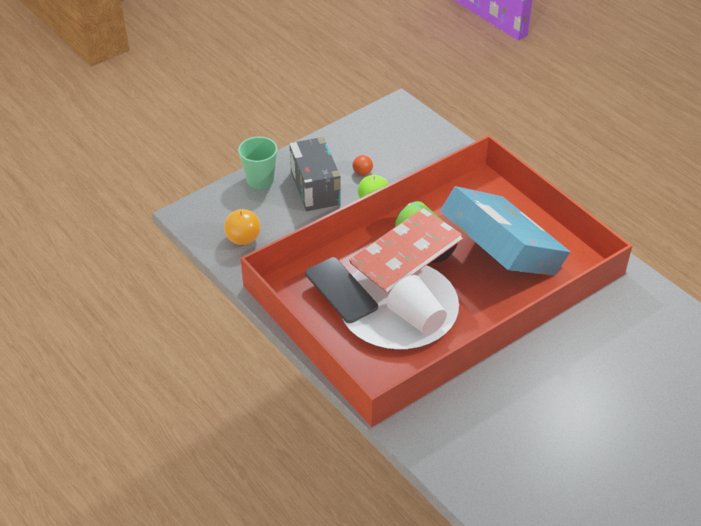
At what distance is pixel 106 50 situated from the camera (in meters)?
3.67

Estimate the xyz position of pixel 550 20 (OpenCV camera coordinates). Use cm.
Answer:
(70.5, -85.4, 386.5)

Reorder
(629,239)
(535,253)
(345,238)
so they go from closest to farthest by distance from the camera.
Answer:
(535,253), (345,238), (629,239)

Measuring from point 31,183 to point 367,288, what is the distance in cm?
160.1

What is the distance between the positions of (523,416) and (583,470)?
137mm

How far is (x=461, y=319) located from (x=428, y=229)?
177 millimetres

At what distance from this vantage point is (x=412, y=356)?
6.327ft

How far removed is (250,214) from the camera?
2100mm

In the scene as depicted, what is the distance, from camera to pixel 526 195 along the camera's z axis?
2.22m

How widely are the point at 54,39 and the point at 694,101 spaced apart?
7.096ft

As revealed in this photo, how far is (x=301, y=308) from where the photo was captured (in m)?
2.01

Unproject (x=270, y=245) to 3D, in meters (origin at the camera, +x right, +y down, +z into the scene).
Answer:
(-0.147, -0.032, 2.021)

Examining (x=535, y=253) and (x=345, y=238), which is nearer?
(x=535, y=253)

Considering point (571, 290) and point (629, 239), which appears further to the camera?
point (629, 239)

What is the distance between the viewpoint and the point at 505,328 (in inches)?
75.07

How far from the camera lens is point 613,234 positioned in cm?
204.1

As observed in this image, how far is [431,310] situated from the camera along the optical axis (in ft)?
6.26
